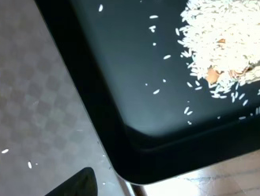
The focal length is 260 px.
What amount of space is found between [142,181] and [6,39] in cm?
16.4

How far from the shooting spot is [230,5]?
18.5cm

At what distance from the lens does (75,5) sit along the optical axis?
21.6cm

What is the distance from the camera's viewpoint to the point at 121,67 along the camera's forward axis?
8.89 inches

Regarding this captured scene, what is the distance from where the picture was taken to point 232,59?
202mm

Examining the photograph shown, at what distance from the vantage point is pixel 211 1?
194 millimetres

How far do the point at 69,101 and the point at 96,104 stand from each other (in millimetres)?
39

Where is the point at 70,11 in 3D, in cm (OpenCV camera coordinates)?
(-4.6, -6.9, 21.4)

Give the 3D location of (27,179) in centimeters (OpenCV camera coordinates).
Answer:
(-9.8, 8.0, 27.2)

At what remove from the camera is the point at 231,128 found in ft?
0.73

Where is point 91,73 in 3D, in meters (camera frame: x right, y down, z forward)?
(-0.031, -0.020, 0.220)

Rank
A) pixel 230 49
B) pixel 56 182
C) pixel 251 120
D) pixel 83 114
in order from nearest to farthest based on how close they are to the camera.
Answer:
1. pixel 230 49
2. pixel 251 120
3. pixel 83 114
4. pixel 56 182

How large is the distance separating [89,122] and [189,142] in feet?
0.31

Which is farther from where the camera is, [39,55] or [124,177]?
[39,55]

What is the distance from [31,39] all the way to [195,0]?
140 mm

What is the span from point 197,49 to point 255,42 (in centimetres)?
4.7

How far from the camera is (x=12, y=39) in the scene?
23.4 centimetres

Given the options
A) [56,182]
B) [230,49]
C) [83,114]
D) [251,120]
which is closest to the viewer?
[230,49]

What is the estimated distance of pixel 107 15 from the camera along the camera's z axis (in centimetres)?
21.5

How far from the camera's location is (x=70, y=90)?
23.9cm

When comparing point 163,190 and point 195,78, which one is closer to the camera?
point 195,78

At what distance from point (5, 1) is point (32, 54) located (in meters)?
0.05
